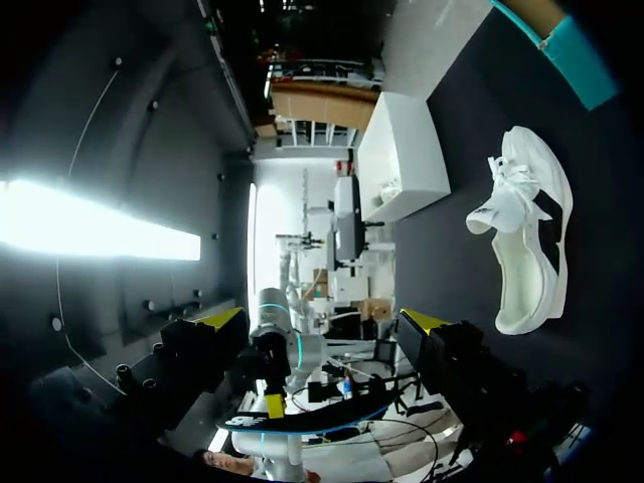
1. Taking 6ft as the threshold, is point (232, 76) beyond it from the camera? Reply YES or NO.
YES
2. Please tell me the depth of point (278, 207) as seen from the camera. [feet] Digits only.
15.8
3. Quick one: depth of point (317, 192)? [feet] Digits only.
16.1
4. What is the distance between point (438, 120) and point (329, 155), measured point to point? [feet] Digits only.
15.7
5. How far away from the viewer does point (334, 88) sit? [feet] Digits only.
8.8
6. Point (438, 120) further away than point (369, 268)? Reply YES or NO.
NO
7. Please tell me the depth of point (329, 155) as seen from the camera. [feet] Digits only.
16.2
8. If I drew a straight line from point (232, 76) to point (334, 88), how long would it be? [feet] Digits only.
6.2
